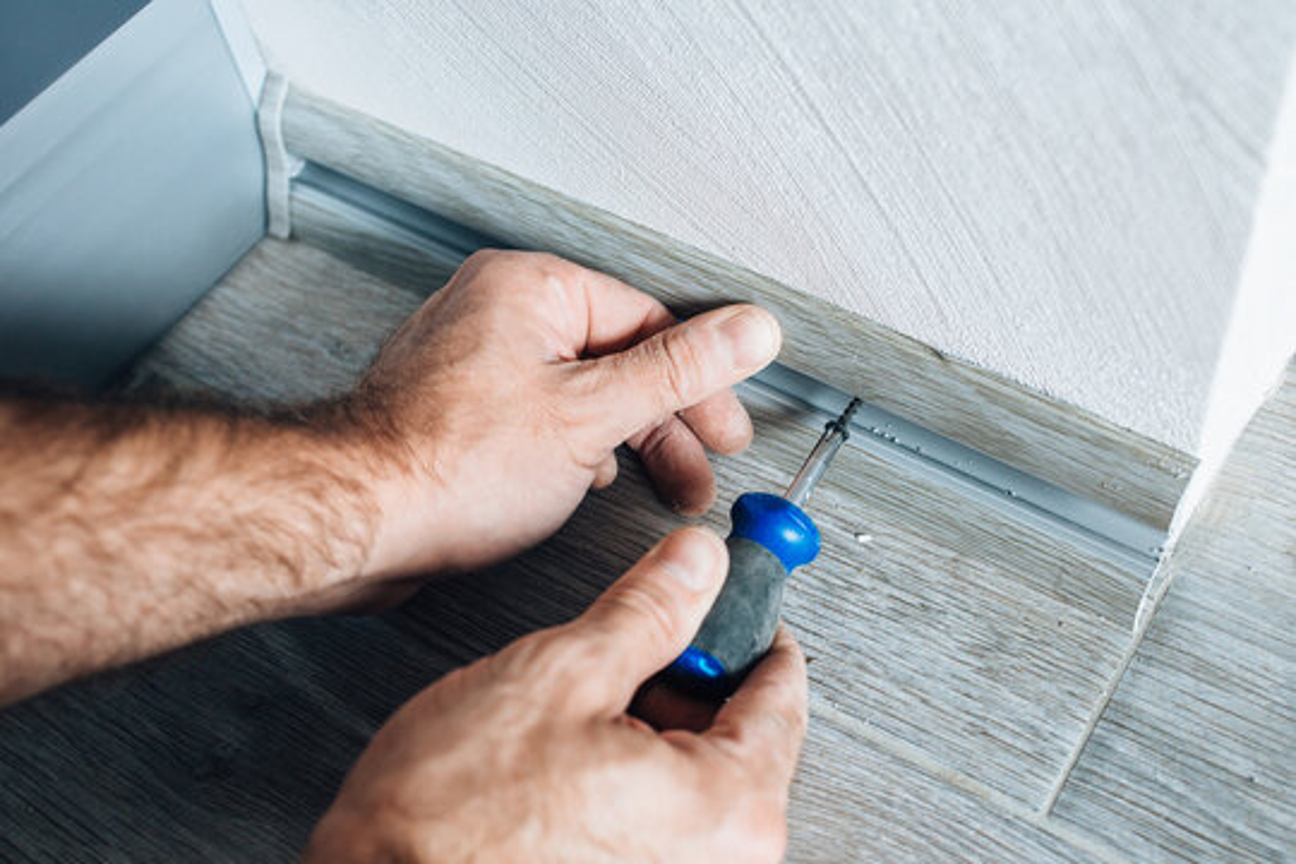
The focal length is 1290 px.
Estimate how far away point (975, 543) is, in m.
0.501
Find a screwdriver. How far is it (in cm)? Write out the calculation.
Pixel: (757, 574)
Edge pixels: (699, 692), (853, 399)
Size in pixels = sqrt((853 - 699)**2 + (692 - 399)**2) = 331 px
Real size ~ 10.9 cm
Depth = focal length * real size / size in pixels = 1290 * 10.9 / 331 = 42.5 cm
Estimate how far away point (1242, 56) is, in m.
0.305
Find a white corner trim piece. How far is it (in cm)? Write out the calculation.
Pixel: (277, 157)
Edge pixels: (272, 73), (282, 238)
Size in pixels = sqrt((282 - 272)**2 + (238 - 73)**2) = 165 px
Real size ~ 7.6 cm
Depth = focal length * real size / size in pixels = 1290 * 7.6 / 165 = 59.4 cm
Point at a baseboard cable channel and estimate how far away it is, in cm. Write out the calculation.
Pixel: (805, 402)
Edge pixels: (294, 178), (1158, 560)
Size in pixels = sqrt((1158 - 294)**2 + (560 - 178)**2) = 945 px
Real size ~ 37.0 cm
Depth = focal length * real size / size in pixels = 1290 * 37.0 / 945 = 50.5 cm
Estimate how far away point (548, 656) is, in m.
0.391
